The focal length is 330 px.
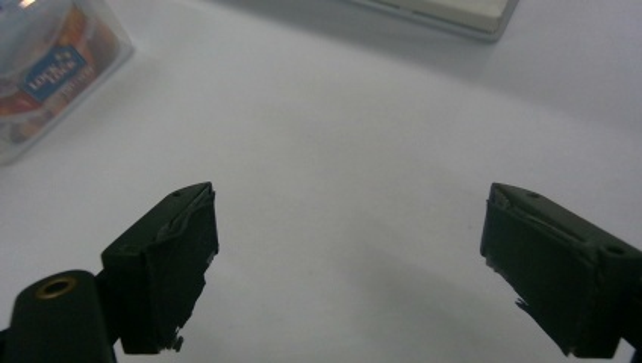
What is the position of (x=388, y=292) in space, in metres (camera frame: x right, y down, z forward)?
(0.029, 0.048, 0.142)

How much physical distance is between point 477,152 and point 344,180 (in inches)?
2.77

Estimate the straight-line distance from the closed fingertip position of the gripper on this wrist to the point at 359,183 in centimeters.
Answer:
5.5

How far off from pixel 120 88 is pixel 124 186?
7.6 centimetres

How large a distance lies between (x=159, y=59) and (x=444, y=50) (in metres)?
0.19

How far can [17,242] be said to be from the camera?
165mm

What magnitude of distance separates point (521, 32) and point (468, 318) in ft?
0.58

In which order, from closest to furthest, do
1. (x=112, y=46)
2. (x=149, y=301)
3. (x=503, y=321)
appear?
(x=149, y=301)
(x=503, y=321)
(x=112, y=46)

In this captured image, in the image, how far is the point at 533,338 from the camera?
0.13m

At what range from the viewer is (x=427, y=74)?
0.638ft

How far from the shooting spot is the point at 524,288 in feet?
0.26

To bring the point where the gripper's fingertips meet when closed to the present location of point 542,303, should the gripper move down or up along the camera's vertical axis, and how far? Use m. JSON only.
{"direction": "down", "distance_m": 0.021}

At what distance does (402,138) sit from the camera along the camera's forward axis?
6.95 inches

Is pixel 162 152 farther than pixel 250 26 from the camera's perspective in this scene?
No

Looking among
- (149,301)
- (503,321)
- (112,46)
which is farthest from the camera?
(112,46)

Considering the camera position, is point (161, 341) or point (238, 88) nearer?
point (161, 341)

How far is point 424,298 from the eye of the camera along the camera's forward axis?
0.459 feet

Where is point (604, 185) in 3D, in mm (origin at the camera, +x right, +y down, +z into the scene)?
(136, 2, 156)

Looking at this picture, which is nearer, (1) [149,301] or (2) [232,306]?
(1) [149,301]

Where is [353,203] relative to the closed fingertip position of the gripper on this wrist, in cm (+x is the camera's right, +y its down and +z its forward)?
(0.7, 0.4, 5.0)

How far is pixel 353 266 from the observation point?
148 mm

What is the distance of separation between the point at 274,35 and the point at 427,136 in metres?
0.12

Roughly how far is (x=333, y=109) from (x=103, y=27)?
0.496 ft

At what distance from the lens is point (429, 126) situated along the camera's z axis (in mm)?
178

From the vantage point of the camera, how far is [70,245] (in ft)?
0.53

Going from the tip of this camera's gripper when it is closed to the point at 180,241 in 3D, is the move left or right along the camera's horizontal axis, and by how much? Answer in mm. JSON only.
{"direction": "left", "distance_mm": 40}

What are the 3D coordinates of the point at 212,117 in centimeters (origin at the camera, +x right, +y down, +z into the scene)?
(-6.3, -3.8, 19.3)
